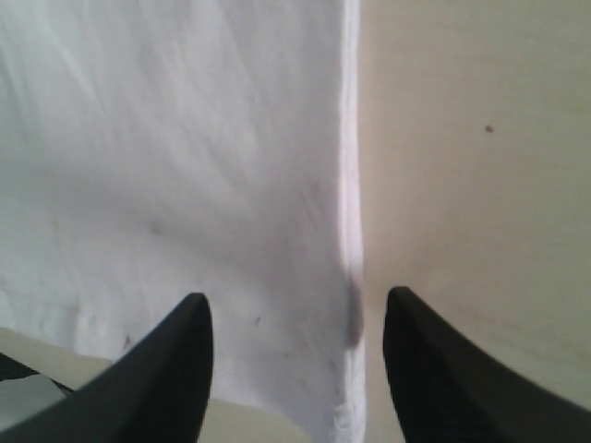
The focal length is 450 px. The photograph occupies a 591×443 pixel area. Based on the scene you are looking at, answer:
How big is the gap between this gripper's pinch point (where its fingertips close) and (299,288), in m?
0.025

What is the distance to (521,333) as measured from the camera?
119 mm

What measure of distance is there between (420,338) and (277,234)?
0.060 metres

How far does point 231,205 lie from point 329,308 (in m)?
0.045

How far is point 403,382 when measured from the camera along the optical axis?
0.103m

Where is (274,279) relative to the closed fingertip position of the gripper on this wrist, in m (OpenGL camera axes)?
(-0.008, 0.008, -0.027)

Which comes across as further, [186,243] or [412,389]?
[186,243]

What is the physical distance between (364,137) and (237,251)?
0.195 feet

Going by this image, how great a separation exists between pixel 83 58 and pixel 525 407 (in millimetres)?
147

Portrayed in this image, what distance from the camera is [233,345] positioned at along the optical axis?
0.555ft

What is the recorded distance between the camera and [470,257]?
0.117 meters

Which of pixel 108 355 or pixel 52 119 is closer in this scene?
pixel 52 119

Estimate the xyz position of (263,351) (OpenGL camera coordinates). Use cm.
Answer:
(-1.1, -5.4, -16.3)

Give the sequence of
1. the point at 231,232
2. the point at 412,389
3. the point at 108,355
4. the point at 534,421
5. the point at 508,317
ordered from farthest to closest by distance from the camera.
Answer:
1. the point at 108,355
2. the point at 231,232
3. the point at 508,317
4. the point at 412,389
5. the point at 534,421

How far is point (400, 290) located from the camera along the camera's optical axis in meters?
0.118

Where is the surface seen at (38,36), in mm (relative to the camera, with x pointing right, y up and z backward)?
(-83, 53, -148)

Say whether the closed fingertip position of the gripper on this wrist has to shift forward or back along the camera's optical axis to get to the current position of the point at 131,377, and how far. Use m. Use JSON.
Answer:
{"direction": "back", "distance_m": 0.041}

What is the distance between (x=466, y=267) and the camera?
0.118 meters

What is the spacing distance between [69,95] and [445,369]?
14.1 centimetres

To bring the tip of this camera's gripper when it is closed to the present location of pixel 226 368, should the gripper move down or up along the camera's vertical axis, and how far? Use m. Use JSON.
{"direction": "down", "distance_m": 0.031}

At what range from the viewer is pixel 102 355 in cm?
21.1

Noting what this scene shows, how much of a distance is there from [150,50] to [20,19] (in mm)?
52

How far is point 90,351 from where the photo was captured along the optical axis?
0.213 m

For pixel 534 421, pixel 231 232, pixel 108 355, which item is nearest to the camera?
pixel 534 421

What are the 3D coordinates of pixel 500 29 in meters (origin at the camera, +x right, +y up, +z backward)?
(0.042, 0.035, -0.094)

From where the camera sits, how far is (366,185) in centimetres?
12.1
